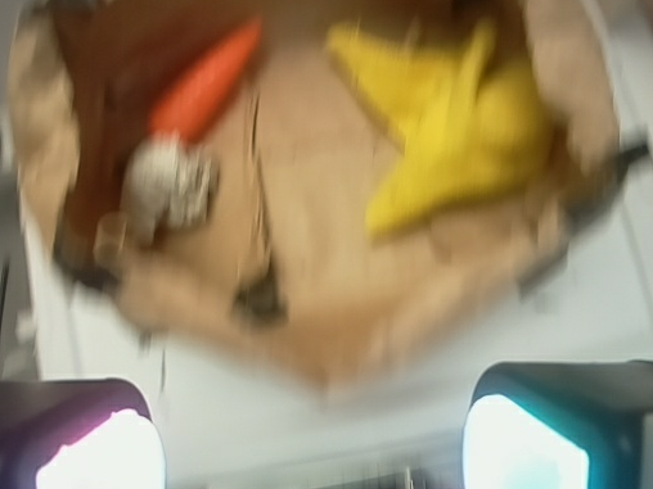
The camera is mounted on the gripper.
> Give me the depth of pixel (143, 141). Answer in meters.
0.261 meters.
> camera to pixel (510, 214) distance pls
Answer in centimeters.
Somewhere near 25.9 centimeters.
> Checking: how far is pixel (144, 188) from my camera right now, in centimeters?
25.2 centimeters, roughly.
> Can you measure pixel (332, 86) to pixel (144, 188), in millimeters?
~144 millimeters
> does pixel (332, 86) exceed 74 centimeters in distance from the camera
No
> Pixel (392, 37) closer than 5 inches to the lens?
No
